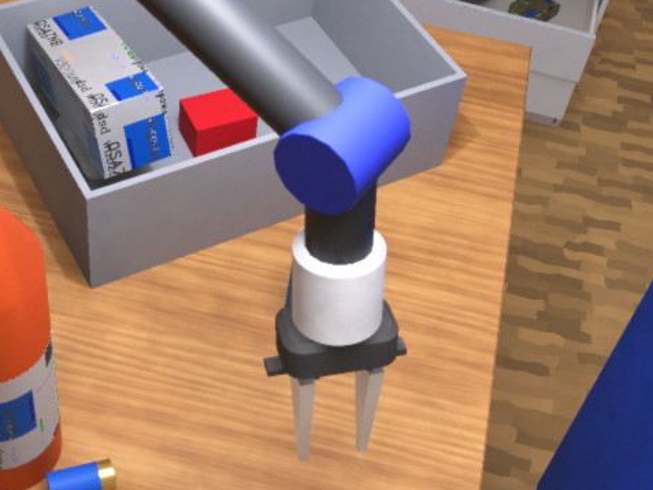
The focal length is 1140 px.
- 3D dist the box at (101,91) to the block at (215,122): 15.2 cm
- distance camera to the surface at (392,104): 62.6 cm
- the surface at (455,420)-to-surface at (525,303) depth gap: 129.8 cm
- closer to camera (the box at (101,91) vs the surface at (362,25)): the box at (101,91)
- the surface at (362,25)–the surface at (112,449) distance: 52.9 cm
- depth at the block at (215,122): 109.3 cm
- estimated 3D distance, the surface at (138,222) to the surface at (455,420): 31.7 cm
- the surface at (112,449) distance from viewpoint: 90.2 cm
